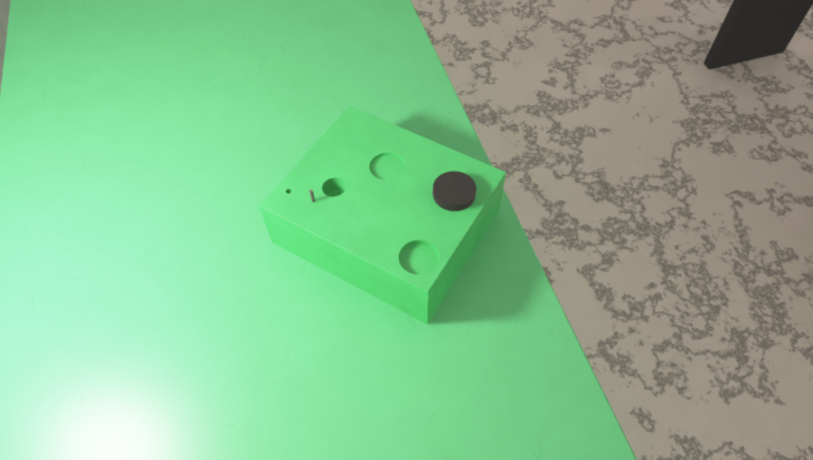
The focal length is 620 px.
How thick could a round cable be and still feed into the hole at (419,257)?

4.2 cm

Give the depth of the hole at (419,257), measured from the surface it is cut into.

0.9 cm

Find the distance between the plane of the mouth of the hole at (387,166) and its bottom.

0.5 cm

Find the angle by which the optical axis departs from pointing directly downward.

34 degrees

